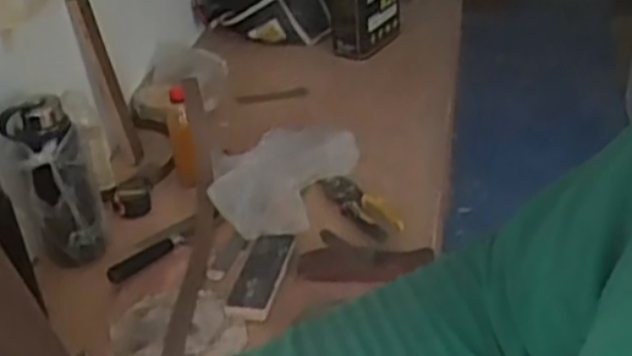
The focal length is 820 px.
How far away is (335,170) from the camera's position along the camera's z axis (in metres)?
1.334

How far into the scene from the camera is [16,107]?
110.0cm

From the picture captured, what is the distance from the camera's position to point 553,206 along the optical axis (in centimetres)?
40.9

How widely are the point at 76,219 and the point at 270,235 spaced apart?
0.280 metres

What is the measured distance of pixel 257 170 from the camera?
127.9cm

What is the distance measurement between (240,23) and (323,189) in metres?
0.622

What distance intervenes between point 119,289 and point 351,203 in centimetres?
37.0

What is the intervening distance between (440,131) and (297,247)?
46.8cm

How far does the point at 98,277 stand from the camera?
120.2 cm

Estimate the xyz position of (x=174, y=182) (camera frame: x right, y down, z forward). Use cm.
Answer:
(-24.3, 0.8, 141.7)

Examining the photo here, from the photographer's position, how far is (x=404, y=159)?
4.677 ft

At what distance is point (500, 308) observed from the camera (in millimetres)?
409

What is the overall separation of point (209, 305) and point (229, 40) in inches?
31.22

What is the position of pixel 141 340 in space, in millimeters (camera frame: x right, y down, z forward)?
(-226, 210, 1069)

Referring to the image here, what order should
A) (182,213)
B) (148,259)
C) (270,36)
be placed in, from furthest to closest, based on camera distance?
(270,36) > (182,213) > (148,259)

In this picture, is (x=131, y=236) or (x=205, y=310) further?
(x=131, y=236)

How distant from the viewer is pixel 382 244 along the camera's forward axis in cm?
119.5

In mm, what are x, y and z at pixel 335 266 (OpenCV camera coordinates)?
(28, 125, 1168)

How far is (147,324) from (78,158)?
0.259m

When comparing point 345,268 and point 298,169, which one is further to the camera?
point 298,169

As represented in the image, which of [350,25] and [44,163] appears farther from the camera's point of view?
[350,25]

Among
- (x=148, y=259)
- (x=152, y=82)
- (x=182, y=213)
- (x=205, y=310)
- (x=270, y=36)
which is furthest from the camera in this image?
(x=270, y=36)

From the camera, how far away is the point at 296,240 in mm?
1217
